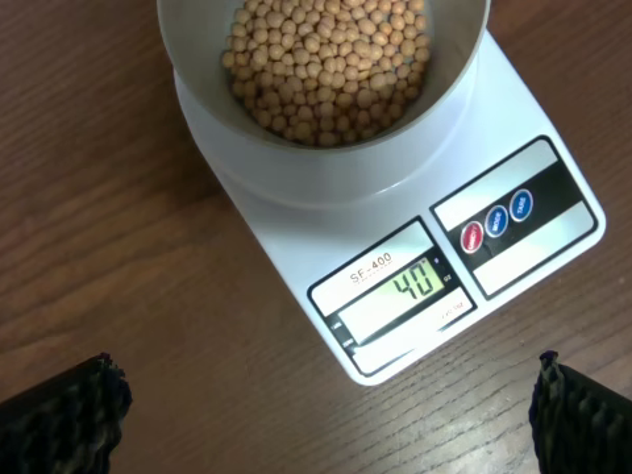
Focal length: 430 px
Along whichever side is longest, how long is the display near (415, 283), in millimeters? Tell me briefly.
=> The length of the display near (415, 283) is about 51 mm.
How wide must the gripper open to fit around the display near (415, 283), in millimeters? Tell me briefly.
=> A gripper closing on the display near (415, 283) needs an opening of about 18 mm.
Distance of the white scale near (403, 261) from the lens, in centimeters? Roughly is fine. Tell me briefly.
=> The white scale near (403, 261) lies at roughly 21 cm from the camera.
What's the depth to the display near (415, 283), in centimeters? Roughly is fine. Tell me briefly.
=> The display near (415, 283) lies at roughly 21 cm from the camera.
